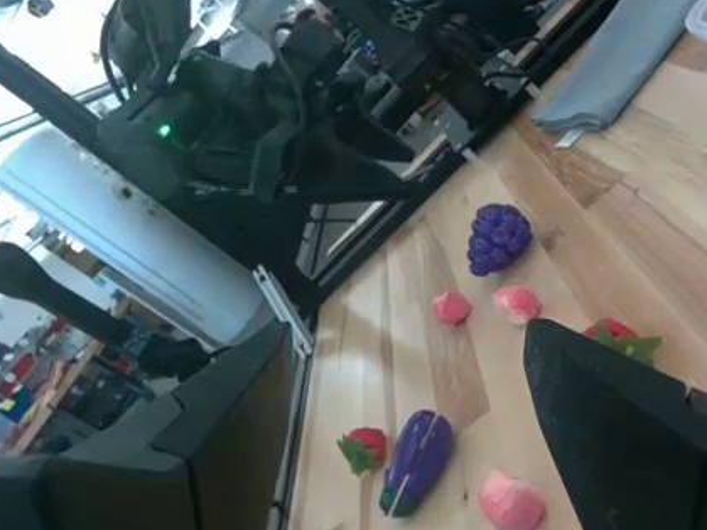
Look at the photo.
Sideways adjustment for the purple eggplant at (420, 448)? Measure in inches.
Right by 1.2in.
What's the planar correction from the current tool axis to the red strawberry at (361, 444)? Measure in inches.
Left by 0.3in, then down by 9.5in.
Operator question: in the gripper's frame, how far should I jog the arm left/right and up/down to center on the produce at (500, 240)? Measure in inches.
Right by 4.1in, then down by 3.9in.
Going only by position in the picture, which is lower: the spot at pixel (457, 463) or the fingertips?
The spot at pixel (457, 463).
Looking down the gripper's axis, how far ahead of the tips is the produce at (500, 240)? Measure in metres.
Roughly 0.329m.
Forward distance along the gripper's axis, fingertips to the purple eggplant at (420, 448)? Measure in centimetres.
Roughly 20.0cm.
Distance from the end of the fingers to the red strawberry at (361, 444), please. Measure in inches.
Roughly 13.7in.
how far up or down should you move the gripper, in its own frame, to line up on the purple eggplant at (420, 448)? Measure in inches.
Down by 7.9in.
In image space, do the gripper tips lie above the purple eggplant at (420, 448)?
Yes.
